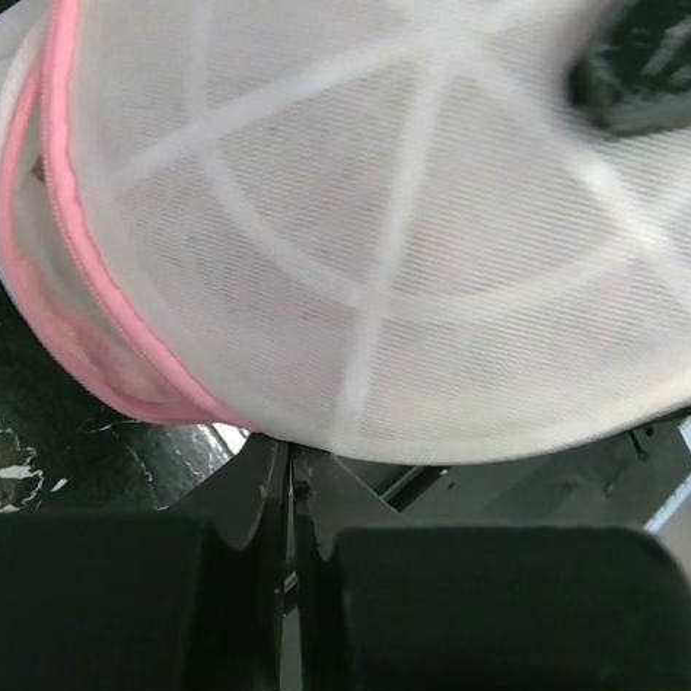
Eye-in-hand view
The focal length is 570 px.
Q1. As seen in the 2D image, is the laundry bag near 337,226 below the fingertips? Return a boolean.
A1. false

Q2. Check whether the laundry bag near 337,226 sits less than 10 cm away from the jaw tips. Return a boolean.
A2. true

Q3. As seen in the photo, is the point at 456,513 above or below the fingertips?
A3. below

